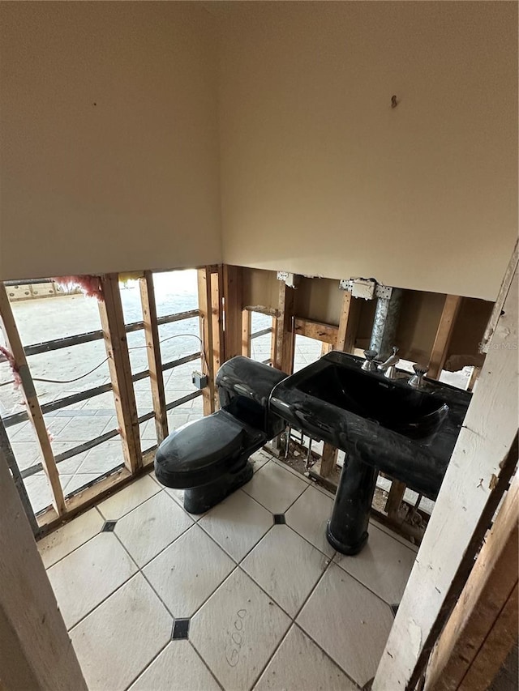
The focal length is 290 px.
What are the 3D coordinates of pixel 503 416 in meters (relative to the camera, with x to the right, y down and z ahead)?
(0.39, 0.11, 0.47)

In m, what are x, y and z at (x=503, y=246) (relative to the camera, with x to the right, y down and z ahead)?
(0.89, -0.36, 1.05)

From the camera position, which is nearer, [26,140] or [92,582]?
[26,140]

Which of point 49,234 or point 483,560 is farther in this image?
point 49,234

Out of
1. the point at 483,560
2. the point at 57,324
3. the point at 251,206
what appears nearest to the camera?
the point at 483,560

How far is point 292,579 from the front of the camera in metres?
1.50

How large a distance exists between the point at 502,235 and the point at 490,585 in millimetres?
1102

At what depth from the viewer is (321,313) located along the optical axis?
6.09 ft

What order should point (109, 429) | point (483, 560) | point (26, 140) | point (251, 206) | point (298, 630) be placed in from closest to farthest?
point (483, 560) < point (26, 140) < point (298, 630) < point (251, 206) < point (109, 429)

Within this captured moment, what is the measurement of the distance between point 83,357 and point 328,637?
413cm

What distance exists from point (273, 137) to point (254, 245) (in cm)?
55

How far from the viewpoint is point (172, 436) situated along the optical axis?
1.71 meters

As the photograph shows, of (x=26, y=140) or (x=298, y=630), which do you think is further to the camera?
(x=298, y=630)

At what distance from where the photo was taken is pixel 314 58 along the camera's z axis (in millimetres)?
1257

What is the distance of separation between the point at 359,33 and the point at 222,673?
8.59 ft

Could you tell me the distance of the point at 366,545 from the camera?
1677 mm

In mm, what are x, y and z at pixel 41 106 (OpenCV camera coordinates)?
(-838, -921, 1112)

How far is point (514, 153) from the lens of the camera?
0.95 m

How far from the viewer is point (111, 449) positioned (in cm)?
243

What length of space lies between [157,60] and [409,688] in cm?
249

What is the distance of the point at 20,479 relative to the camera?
1501 mm

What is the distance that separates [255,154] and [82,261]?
41.4 inches

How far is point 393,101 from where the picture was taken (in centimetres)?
112
